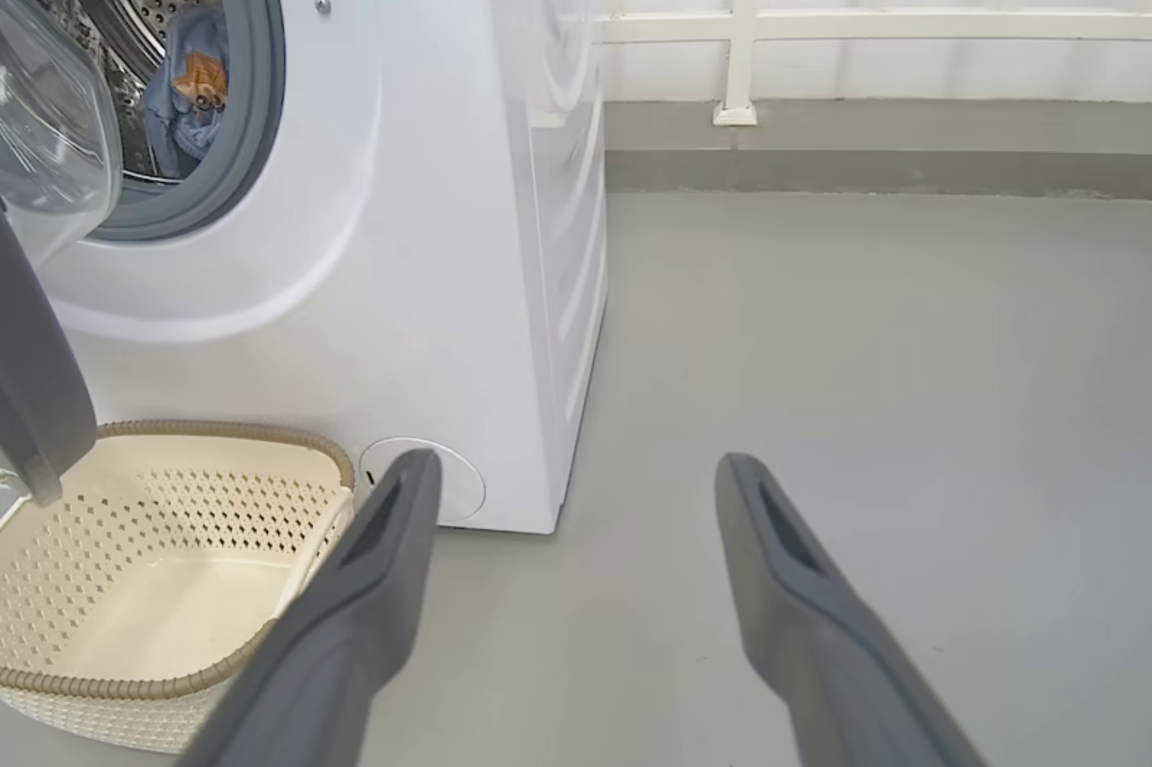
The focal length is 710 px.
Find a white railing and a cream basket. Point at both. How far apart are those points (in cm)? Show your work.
White railing: pixel (746, 23), depth ≈ 108.6 cm
Cream basket: pixel (104, 607), depth ≈ 59.9 cm
Offset across the image ≈ 100.6 cm
Depth offset = 108.6 - 59.9 = 48.7 cm
Straight-line distance = sqrt(offset across the image^2 + depth offset^2) = sqrt(100.6^2 + 48.7^2) = 111.8 cm
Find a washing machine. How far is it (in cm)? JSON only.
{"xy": [366, 316], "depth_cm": 48.7}
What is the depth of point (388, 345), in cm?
49.9
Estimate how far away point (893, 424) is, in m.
0.714
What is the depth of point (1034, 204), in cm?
108.8
